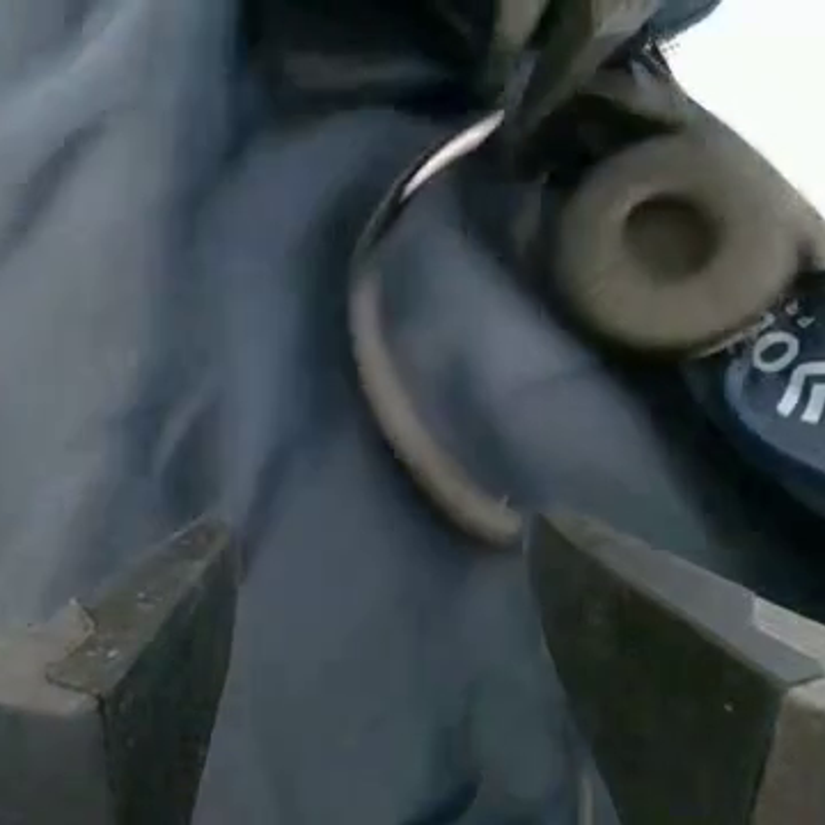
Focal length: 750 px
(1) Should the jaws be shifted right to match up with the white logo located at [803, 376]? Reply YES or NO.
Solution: YES.
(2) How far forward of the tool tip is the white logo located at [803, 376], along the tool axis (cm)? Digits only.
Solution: 9.8
